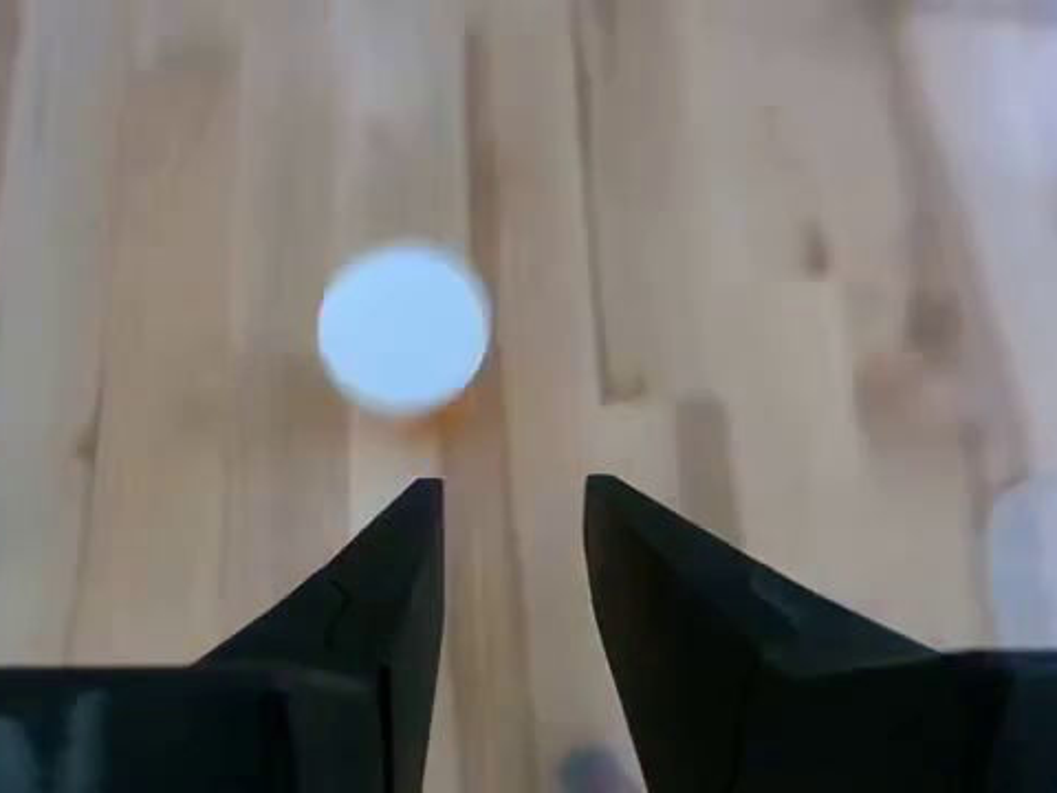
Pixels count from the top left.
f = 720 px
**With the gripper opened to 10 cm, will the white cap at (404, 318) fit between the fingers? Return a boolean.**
True

